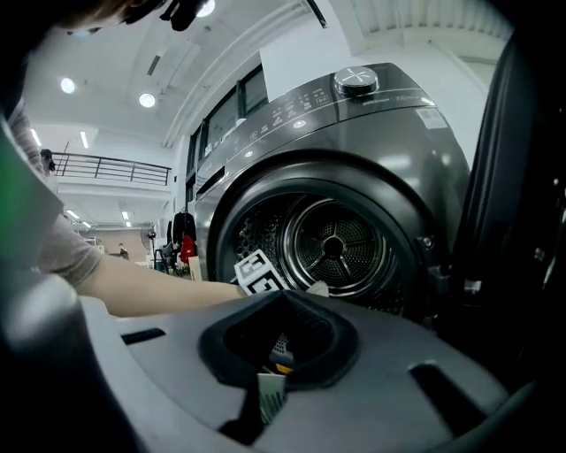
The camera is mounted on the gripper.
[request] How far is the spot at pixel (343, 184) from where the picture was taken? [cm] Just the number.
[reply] 16.1
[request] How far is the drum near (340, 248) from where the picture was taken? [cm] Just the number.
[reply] 59.4
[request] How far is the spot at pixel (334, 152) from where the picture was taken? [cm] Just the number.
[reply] 15.2
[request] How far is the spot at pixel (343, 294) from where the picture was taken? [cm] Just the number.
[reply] 55.2
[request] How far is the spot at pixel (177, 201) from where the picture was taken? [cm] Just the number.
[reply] 335.6
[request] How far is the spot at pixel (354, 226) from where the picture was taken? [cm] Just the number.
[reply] 56.4
